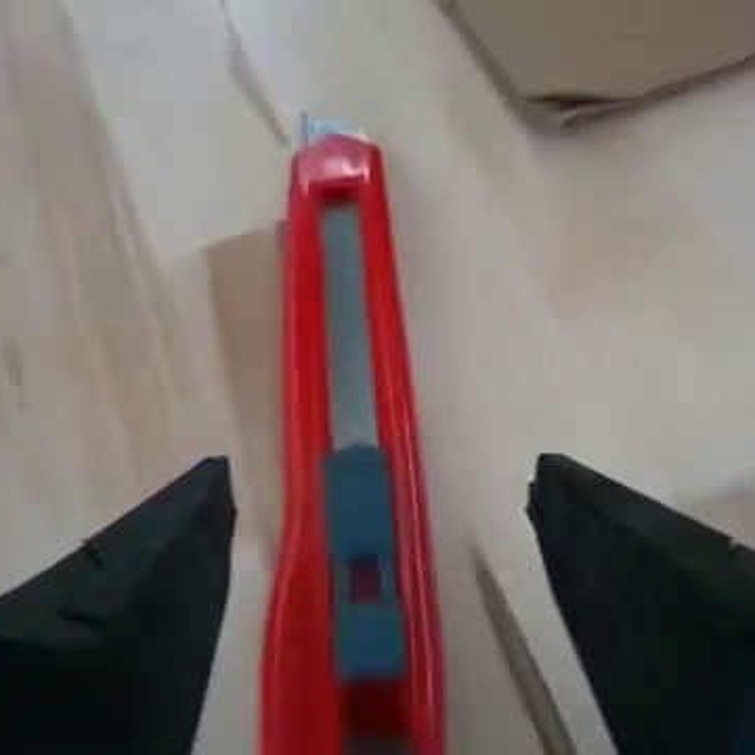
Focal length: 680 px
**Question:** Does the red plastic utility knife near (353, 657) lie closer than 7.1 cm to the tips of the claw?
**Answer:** yep

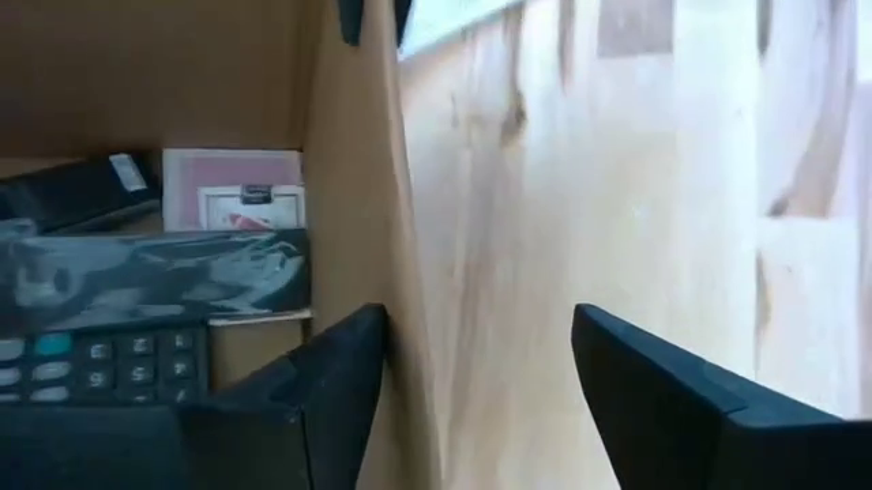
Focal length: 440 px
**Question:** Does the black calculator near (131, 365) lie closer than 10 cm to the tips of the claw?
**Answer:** nope

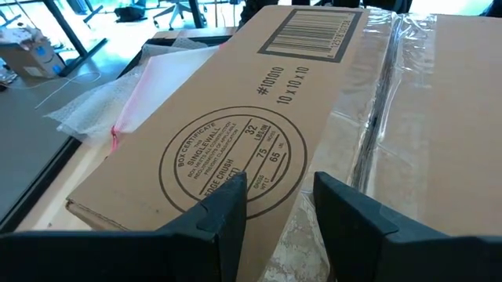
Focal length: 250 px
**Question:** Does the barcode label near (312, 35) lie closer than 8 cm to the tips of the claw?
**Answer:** nope

